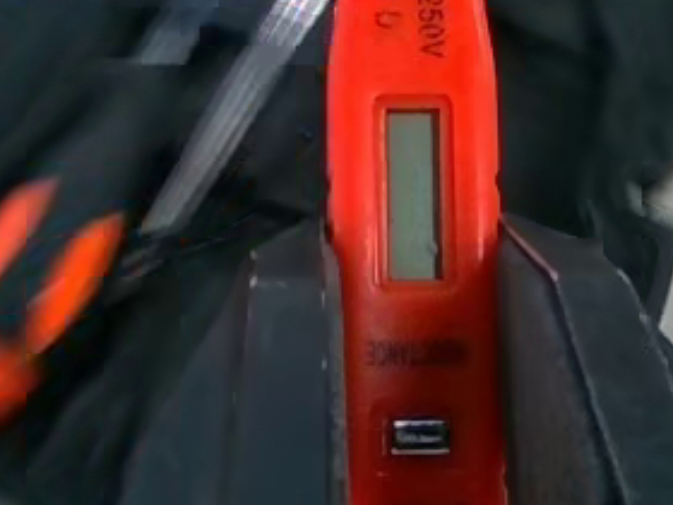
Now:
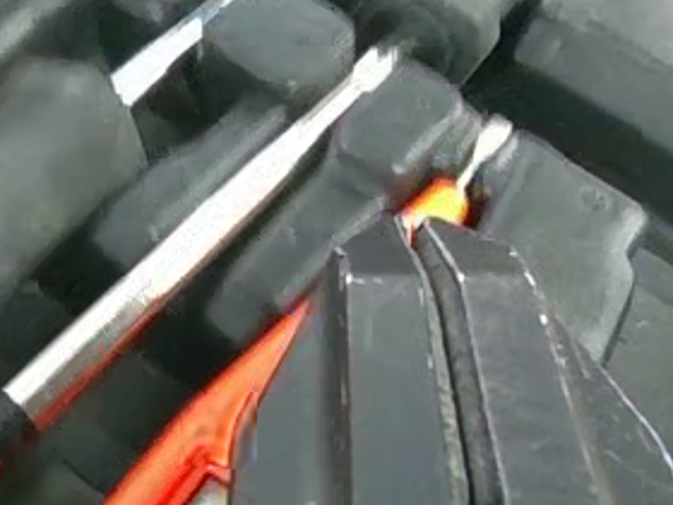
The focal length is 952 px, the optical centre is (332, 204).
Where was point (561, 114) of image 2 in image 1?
hidden
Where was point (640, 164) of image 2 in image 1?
hidden
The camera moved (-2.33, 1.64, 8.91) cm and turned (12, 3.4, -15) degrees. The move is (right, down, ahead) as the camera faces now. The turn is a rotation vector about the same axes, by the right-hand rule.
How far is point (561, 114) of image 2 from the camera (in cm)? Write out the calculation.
Match in image 1: hidden, so can't triangulate
Depth by eye ≈ 15.5 cm
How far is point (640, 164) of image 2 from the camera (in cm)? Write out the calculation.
Match in image 1: hidden, so can't triangulate
Depth by eye ≈ 15.3 cm
